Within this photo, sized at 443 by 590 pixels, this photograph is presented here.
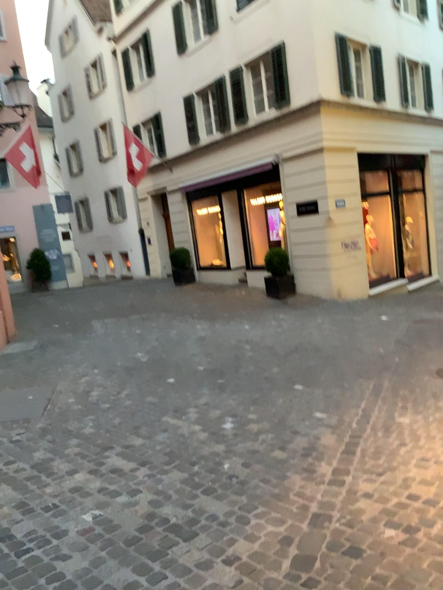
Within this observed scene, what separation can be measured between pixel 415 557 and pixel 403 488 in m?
0.67

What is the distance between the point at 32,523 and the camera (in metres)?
2.73

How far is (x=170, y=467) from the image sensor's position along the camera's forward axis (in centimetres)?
334

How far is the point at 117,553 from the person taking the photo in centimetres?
237

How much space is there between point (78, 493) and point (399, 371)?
10.2 feet

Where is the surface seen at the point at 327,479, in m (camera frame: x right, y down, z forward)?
(0.66, 1.18, 3.05)

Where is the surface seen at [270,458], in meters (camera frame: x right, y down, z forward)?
(0.34, 1.17, 3.40)

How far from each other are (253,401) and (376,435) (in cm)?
123

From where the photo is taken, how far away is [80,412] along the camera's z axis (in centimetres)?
459

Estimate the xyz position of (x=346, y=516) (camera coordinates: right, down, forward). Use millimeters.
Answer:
(666, 1208, 2609)

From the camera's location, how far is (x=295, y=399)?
4453mm

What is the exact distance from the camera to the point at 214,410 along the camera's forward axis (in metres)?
4.38

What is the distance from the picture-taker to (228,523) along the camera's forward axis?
8.59ft

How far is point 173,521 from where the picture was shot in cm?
267

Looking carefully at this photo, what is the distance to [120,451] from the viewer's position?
3676mm
